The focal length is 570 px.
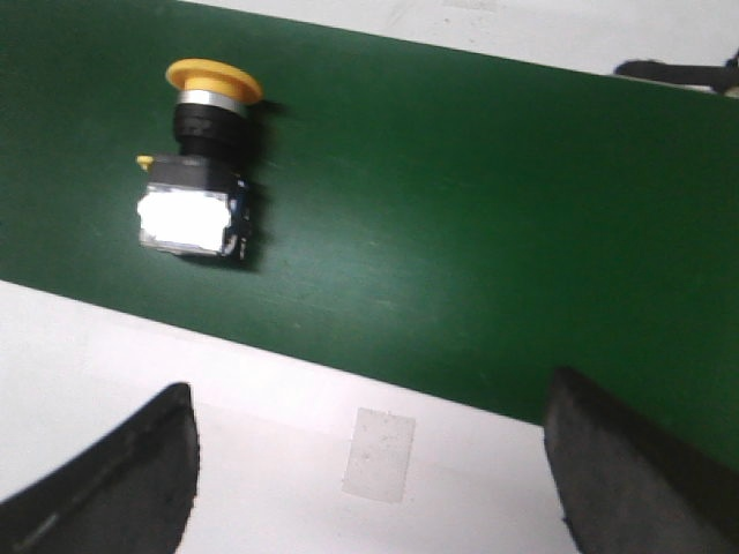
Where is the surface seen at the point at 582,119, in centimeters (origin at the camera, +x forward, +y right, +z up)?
(24.6, 9.3, 6.2)

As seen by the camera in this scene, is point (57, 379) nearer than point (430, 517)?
No

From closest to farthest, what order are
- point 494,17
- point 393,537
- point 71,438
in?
point 393,537 → point 71,438 → point 494,17

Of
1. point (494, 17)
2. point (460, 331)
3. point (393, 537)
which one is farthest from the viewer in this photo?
point (494, 17)

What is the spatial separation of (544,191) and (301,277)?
0.11 m

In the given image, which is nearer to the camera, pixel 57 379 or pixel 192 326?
pixel 192 326

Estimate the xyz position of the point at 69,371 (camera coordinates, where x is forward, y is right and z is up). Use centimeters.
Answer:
(32.2, -16.6, -6.0)

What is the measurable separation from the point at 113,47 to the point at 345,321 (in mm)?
172

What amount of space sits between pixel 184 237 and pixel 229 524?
0.525 feet

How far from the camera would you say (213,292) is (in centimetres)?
24.9

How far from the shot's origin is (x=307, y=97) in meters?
0.26

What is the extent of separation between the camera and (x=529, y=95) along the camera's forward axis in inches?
9.86

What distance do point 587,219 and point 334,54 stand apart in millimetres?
134

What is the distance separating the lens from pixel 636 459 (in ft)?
0.27

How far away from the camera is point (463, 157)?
24.8 centimetres

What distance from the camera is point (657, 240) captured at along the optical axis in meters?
0.23

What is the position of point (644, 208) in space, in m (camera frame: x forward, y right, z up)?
(0.237, 0.116, 0.023)

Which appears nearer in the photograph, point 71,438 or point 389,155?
point 389,155

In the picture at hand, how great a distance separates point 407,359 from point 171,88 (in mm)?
166

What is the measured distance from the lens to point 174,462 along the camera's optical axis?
10.0 cm

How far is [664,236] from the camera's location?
235 millimetres

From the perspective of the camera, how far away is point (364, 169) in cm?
25.2
